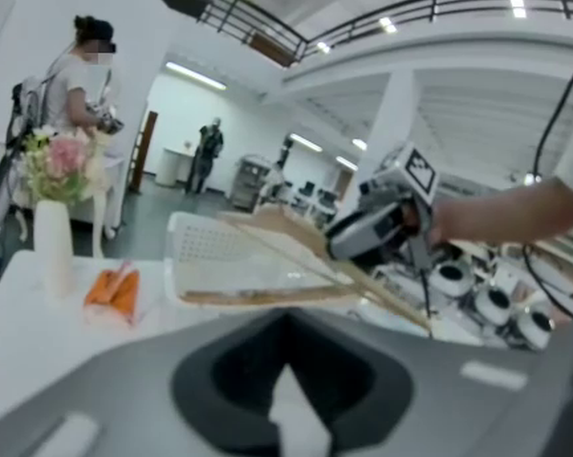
Tell me how far into the scene point (296,158) sits, measured from the camera. Tell me briefly.
Looks like 16.8 feet.
Tell me how far into the scene point (353,203) sits, measured from the camera. Tell me briefly.
Looks like 5.3 feet.
Tell me how far into the scene point (368,52) sits, measured from the camera. Tell me briefly.
Looks like 5.0 feet.
Tell me how far into the scene point (410,82) sits, measured from the camera. Tell me briefly.
Looks like 4.0 feet.
Tell me how far into the scene point (368,39) sits, measured from the camera. Tell me briefly.
Looks like 4.8 feet.
Tell me how far into the scene point (284,97) sits, measured from the camera. Tell me briefly.
Looks like 10.3 feet.
Point (353,203) is how far from point (395,68)? Tell me briefly.
Approximately 4.3 feet.
How far away does point (395,68) sit from the point where this was shot? Tell me briefly.
I'd estimate 4.3 feet.
